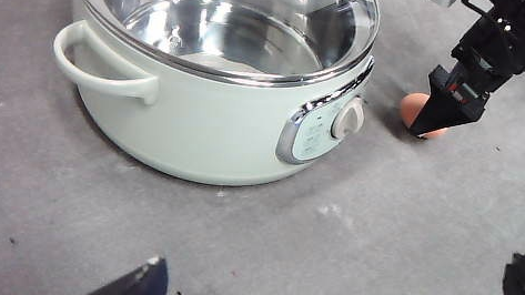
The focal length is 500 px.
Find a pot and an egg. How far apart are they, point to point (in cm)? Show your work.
Pot: pixel (280, 16), depth ≈ 50.6 cm
Egg: pixel (411, 104), depth ≈ 55.0 cm
Difference in the image plane ≈ 16.1 cm
Depth difference = 55.0 - 50.6 = 4.4 cm
Distance = √(difference in the image plane² + depth difference²) = √(16.1² + 4.4²) = 16.7 cm
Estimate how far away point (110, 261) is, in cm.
37.5
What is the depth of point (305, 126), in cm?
39.0
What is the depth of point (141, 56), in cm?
33.1
